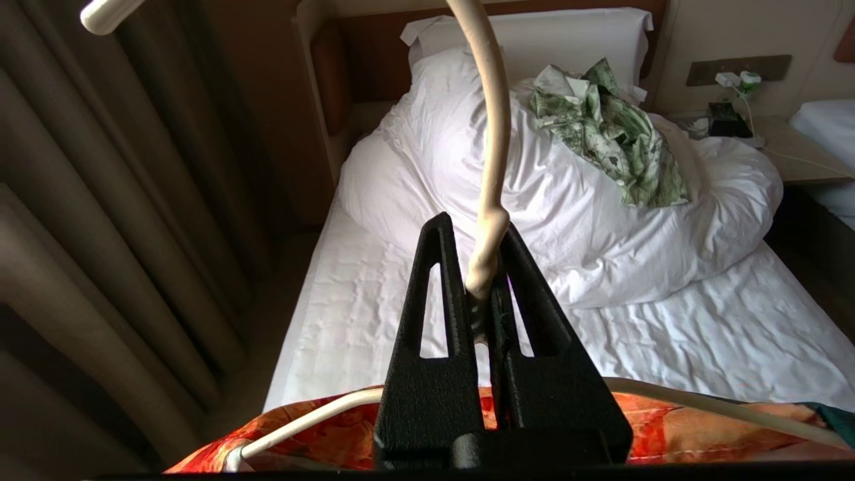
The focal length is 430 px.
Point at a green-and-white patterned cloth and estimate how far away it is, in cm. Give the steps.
Pixel: (604, 127)
Edges: (585, 158), (645, 113)
Size in pixels = √((645 − 585)² + (158 − 113)²) = 75 px
Physical size ≈ 16.6 cm
Depth = focal length × physical size ÷ size in pixels = 430 × 16.6 ÷ 75 = 95.2 cm
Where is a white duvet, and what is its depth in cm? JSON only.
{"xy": [622, 254], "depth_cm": 92.5}
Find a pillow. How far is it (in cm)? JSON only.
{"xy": [565, 37], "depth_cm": 130.4}
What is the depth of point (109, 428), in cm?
141.6
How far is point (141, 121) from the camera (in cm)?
149.2
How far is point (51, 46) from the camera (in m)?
1.27
